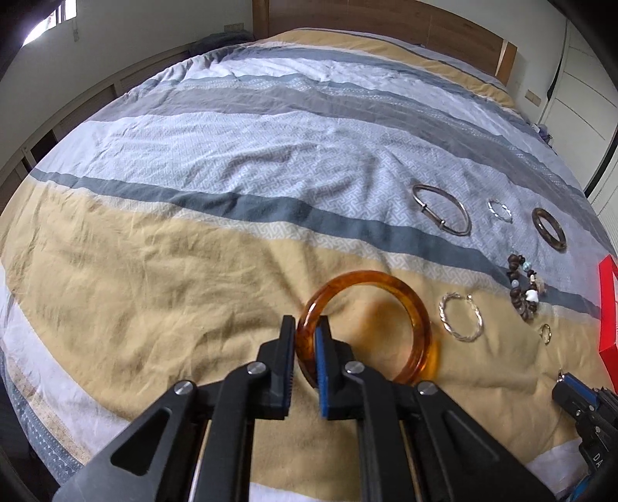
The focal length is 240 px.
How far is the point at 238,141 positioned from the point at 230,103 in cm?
15.9

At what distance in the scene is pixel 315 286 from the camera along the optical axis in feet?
0.490

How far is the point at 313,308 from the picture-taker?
11.9 centimetres

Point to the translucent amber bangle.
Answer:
(419, 328)

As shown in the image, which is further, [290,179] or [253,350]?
[290,179]

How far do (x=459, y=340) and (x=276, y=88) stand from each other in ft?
1.577

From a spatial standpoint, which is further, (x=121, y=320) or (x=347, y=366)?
(x=121, y=320)

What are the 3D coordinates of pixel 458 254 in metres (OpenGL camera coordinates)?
(0.125, 0.005, -0.167)

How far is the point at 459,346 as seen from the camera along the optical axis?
0.411ft

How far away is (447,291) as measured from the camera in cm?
14.9

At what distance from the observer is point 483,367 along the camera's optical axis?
0.115 meters

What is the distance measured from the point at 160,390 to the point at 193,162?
0.214 meters

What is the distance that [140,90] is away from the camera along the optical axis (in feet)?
1.422

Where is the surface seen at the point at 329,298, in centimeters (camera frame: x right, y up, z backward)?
(1.2, -2.0, -12.4)

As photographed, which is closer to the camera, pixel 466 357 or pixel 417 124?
pixel 466 357

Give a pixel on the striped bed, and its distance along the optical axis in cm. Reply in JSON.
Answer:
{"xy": [193, 247], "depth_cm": 16.1}

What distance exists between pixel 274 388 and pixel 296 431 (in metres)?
0.056

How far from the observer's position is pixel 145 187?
7.74 inches

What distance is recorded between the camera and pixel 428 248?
6.62 inches
